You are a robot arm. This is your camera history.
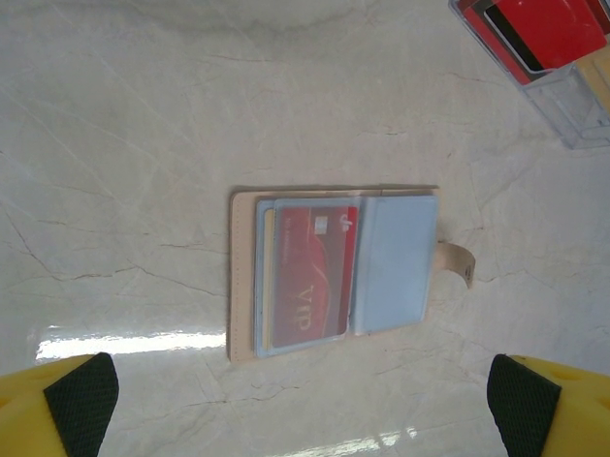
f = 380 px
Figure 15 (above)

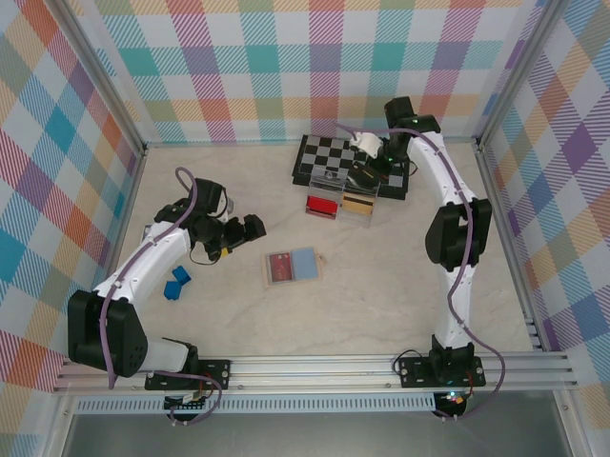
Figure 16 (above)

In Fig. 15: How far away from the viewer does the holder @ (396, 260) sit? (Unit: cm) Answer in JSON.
{"estimate_cm": 26.5}

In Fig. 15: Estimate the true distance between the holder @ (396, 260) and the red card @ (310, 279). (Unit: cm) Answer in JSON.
{"estimate_cm": 7.0}

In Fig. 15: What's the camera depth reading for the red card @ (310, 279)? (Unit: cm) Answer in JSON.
{"estimate_cm": 23.2}

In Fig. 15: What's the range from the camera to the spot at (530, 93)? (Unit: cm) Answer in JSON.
{"estimate_cm": 30.2}

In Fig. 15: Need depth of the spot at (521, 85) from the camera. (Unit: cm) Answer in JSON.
{"estimate_cm": 29.4}

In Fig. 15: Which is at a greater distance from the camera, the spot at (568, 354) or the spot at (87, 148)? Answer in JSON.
{"estimate": "spot at (568, 354)"}

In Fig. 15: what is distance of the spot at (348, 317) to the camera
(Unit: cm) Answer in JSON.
{"estimate_cm": 25.4}

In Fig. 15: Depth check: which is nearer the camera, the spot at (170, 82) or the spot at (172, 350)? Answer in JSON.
{"estimate": "spot at (170, 82)"}

